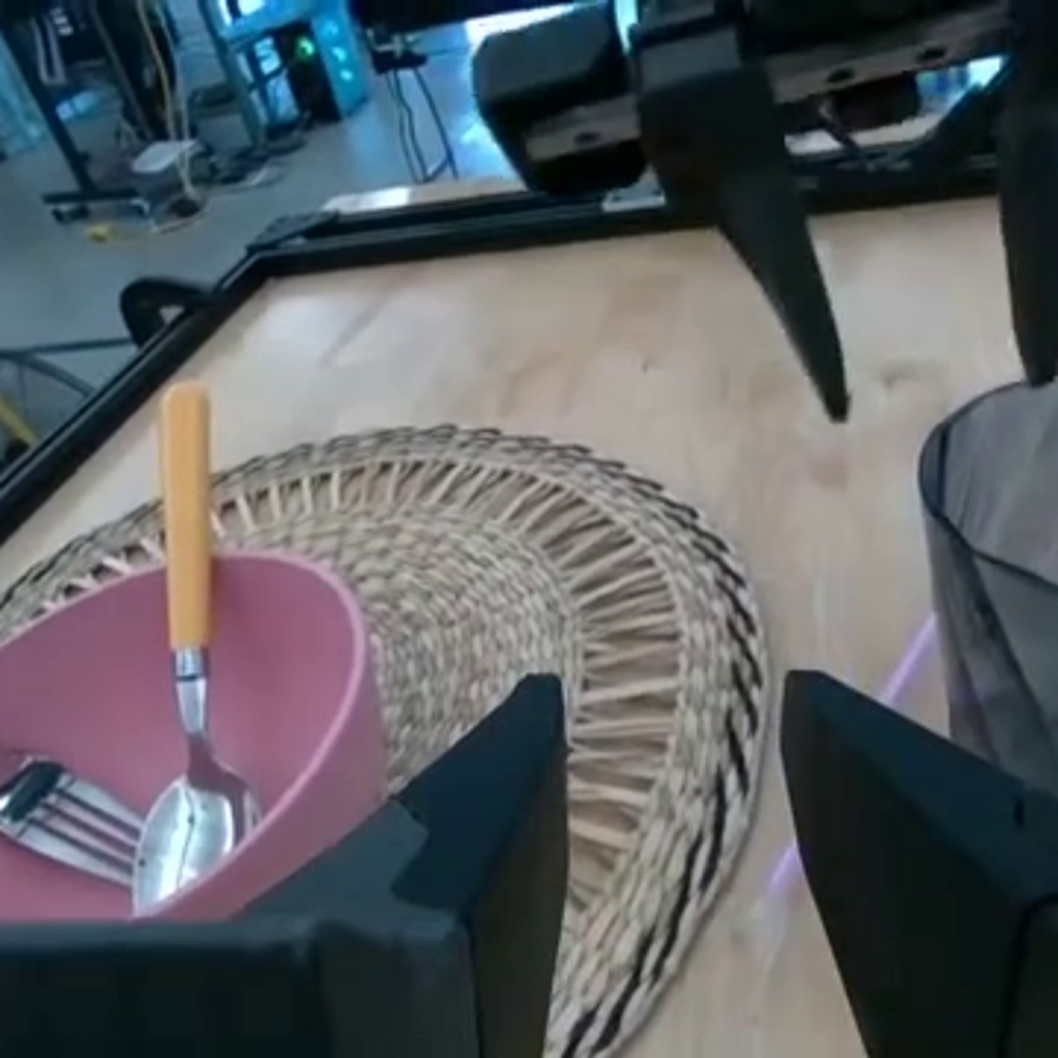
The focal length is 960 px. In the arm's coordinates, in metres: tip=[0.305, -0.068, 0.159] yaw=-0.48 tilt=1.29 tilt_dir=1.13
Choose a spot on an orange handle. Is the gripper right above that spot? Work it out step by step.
Orange handle: pixel (183, 401)
Going straight down, the gripper lands: below the picture
Offset right in the picture ≈ -0.159 m
Offset up in the picture ≈ 0.219 m
Picture right, in the arm's axes = (cos(yaw), sin(yaw)) = (cos(-0.48), sin(-0.48)) = (0.887, -0.462)
Picture up, in the arm's axes = (-sin(yaw), cos(yaw)) = (0.462, 0.887)
Move = offset right · picture right + offset up · picture up = -0.159 · (0.887, -0.462) + 0.219 · (0.462, 0.887) = (-0.040, 0.268) m
Goal = tip + move = (0.305, -0.068) + (-0.040, 0.268) = (0.265, 0.200) m
Length of the move = √((-0.040)² + 0.268²) = 0.271 m
Lined up (within 0.02 m)? 0.271 ≥ 0.02, so no
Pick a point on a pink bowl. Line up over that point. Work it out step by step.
Pink bowl: pixel (66, 692)
Going straight down, the gripper lands: below the picture
Offset right in the picture ≈ -0.201 m
Offset up in the picture ≈ 0.146 m
Picture right, in the arm's axes = (cos(yaw), sin(yaw)) = (cos(-0.48), sin(-0.48)) = (0.887, -0.462)
Picture up, in the arm's axes = (-sin(yaw), cos(yaw)) = (0.462, 0.887)
Move = offset right · picture right + offset up · picture up = -0.201 · (0.887, -0.462) + 0.146 · (0.462, 0.887) = (-0.111, 0.222) m
Goal = tip + move = (0.305, -0.068) + (-0.111, 0.222) = (0.194, 0.154) m
Length of the move = √((-0.111)² + 0.222²) = 0.248 m
Lined up before the move (within 0.02 m)? 0.248 ≥ 0.02, so no
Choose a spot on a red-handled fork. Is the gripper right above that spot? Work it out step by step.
Red-handled fork: pixel (48, 806)
Going straight down, the gripper lands: below the picture
Offset right in the picture ≈ -0.200 m
Offset up in the picture ≈ 0.113 m
Picture right, in the arm's axes = (cos(yaw), sin(yaw)) = (cos(-0.48), sin(-0.48)) = (0.887, -0.462)
Picture up, in the arm's axes = (-sin(yaw), cos(yaw)) = (0.462, 0.887)
Move = offset right · picture right + offset up · picture up = -0.200 · (0.887, -0.462) + 0.113 · (0.462, 0.887) = (-0.125, 0.193) m
Goal = tip + move = (0.305, -0.068) + (-0.125, 0.193) = (0.180, 0.125) m
Length of the move = √((-0.125)² + 0.193²) = 0.230 m
Lined up (within 0.02 m)? 0.230 ≥ 0.02, so no
